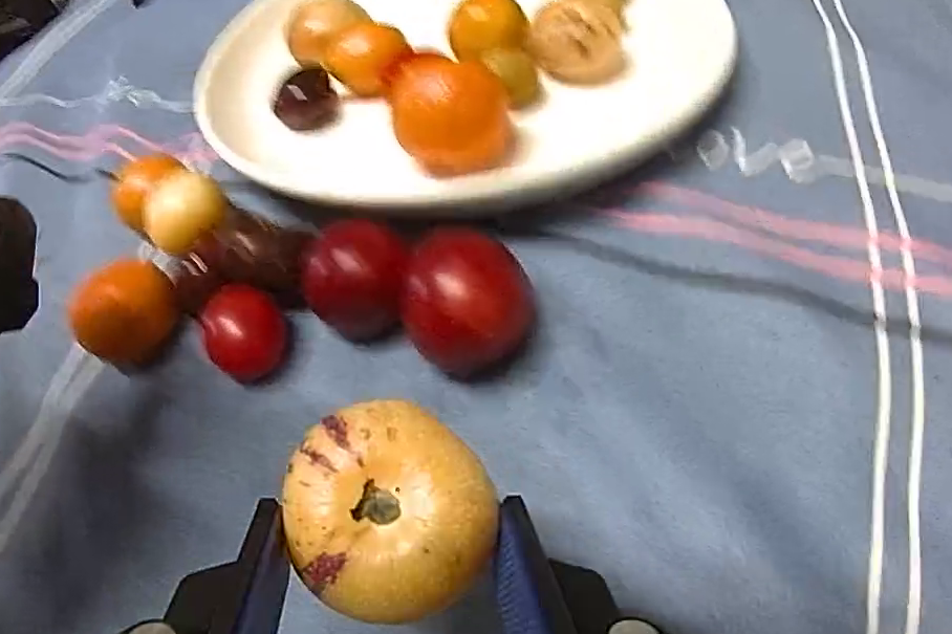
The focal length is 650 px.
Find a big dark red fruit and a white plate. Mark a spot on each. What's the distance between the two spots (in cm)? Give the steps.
Big dark red fruit: pixel (464, 281), depth ≈ 18.0 cm
White plate: pixel (674, 49), depth ≈ 24.7 cm
Difference in the image plane ≈ 15.7 cm
Depth difference = 24.7 - 18.0 = 6.7 cm
Straight-line distance = √(difference in the image plane² + depth difference²) = √(15.7² + 6.7²) = 17.1 cm
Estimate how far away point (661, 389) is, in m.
0.180
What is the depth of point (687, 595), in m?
0.147
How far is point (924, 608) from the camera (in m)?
0.119
